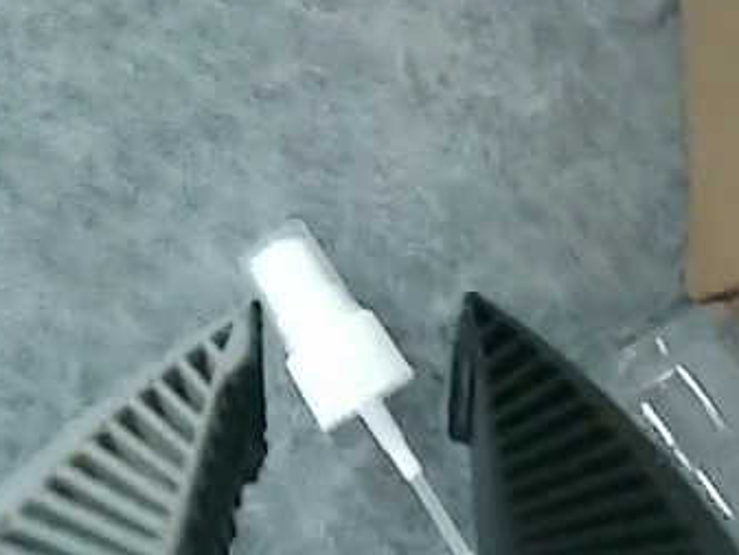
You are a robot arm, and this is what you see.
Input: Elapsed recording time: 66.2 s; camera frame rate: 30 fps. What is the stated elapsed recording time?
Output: 66.2 s.
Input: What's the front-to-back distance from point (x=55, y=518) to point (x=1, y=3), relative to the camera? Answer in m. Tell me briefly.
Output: Close to 0.135 metres.
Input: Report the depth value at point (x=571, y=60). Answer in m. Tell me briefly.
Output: The depth is 0.230 metres.
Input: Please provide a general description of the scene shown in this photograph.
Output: A white spray pump top with a clear cap and a thin dip tube lies on a mottled grey surface between two dark, ribbed gripper fingers. A brown, cardboard-like object is partly visible at the upper right edge. Below it is a clear, shiny transparent item.
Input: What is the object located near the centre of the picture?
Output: It is a white spray pump top with a thin tube attached.
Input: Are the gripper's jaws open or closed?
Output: Open.
